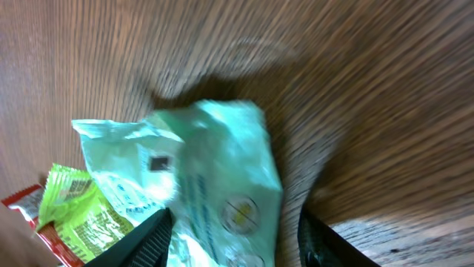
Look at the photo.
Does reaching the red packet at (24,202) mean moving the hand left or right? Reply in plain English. Relative to the end effector, the red packet at (24,202) falls on the left.
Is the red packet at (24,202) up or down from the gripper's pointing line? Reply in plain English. For pointing at the red packet at (24,202), the required vertical shift in the tool frame is down.
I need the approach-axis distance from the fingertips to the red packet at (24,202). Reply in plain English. The remaining forward travel before the fingers are even with the red packet at (24,202) is 3.9 inches.
